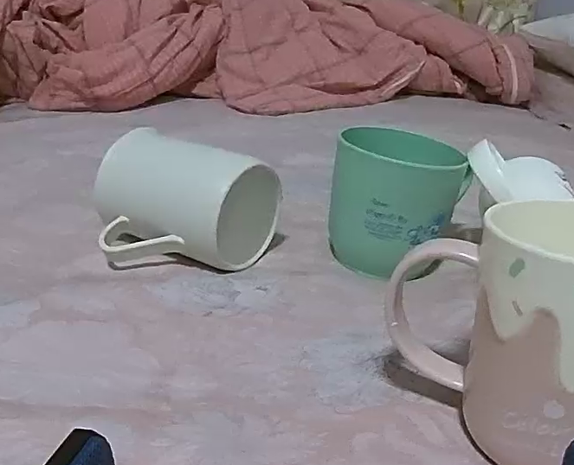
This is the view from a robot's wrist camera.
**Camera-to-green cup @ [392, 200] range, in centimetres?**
Approx. 32.6 cm

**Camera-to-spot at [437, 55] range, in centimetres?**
Approx. 111.2 cm

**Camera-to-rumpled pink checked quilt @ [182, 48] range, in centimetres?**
Approx. 96.2 cm

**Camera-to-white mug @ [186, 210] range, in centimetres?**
Approx. 32.2 cm

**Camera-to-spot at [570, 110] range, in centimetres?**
Approx. 101.6 cm

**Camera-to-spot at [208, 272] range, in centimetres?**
Approx. 33.3 cm

